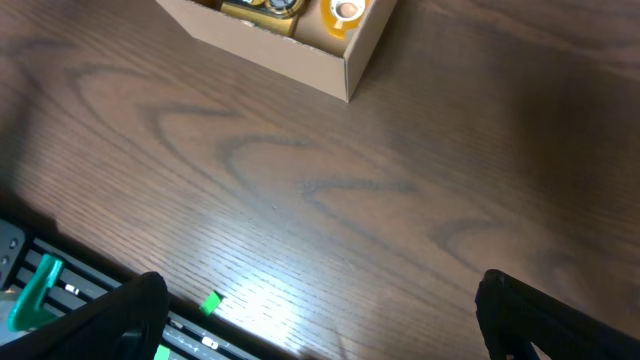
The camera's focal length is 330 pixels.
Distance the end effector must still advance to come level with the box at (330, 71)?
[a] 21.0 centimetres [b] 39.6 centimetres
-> a
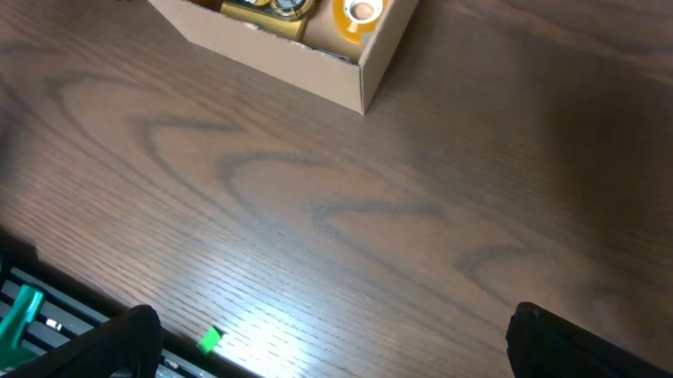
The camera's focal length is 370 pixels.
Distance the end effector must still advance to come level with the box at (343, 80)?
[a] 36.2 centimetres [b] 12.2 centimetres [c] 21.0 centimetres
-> c
